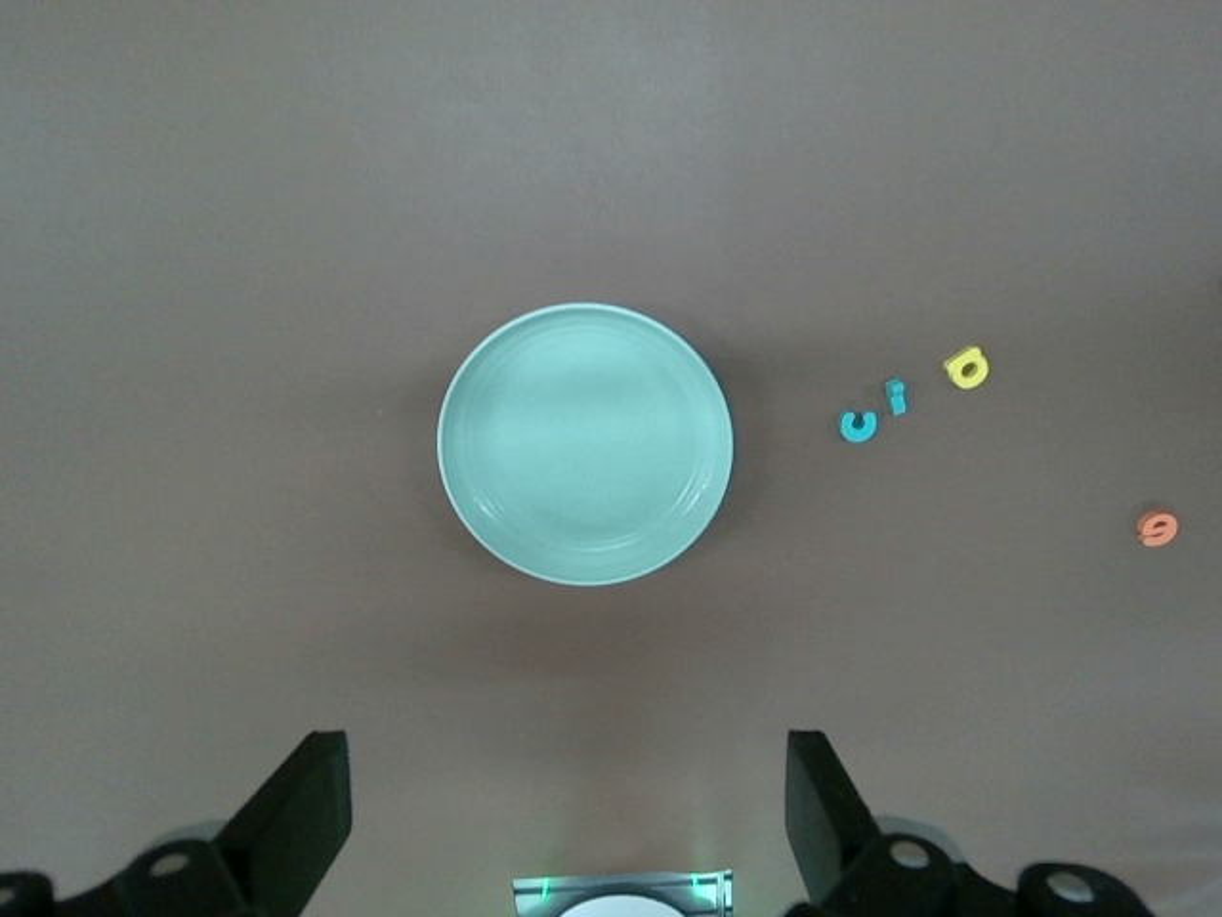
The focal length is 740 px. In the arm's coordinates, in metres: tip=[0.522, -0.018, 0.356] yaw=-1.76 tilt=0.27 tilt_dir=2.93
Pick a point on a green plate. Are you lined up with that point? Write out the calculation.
Green plate: at (587, 438)
Going straight down, the gripper lands at: (603, 373)
Offset right in the image ~ -0.013 m
Offset up in the image ~ -0.046 m
Image right, in the arm's axes = (cos(yaw), sin(yaw)) = (cos(-1.76), sin(-1.76)) = (-0.188, -0.982)
Image up, in the arm's axes = (-sin(yaw), cos(yaw)) = (0.982, -0.188)
Move = offset right * image right + offset up * image up = -0.013 * (-0.188, -0.982) + (-0.046) * (0.982, -0.188) = (-0.043, 0.021) m
New position = tip + move = (0.522, -0.018) + (-0.043, 0.021) = (0.479, 0.003) m
Length of the move = sqrt((-0.043)**2 + 0.021**2) = 0.048 m
Lined up (within 0.02 m)? 0.048 >= 0.02, so no
